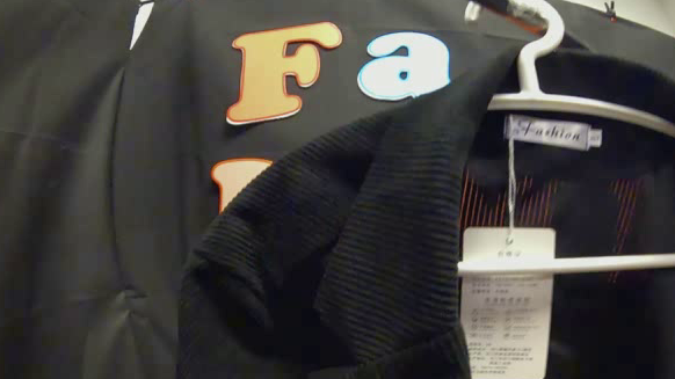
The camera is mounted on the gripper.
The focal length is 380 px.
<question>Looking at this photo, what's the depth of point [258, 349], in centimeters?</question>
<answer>The camera is 18.0 centimeters from point [258, 349].</answer>
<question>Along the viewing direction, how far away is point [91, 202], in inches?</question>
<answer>Roughly 28.0 inches from the viewpoint.</answer>
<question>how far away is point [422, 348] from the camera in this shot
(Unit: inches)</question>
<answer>Looks like 5.2 inches.</answer>
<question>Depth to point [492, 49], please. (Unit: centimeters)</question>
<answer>Around 85.7 centimeters.</answer>
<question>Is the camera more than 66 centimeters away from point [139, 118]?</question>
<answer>Yes.</answer>
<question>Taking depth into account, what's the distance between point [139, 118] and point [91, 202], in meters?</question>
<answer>Estimated: 0.283 meters.</answer>
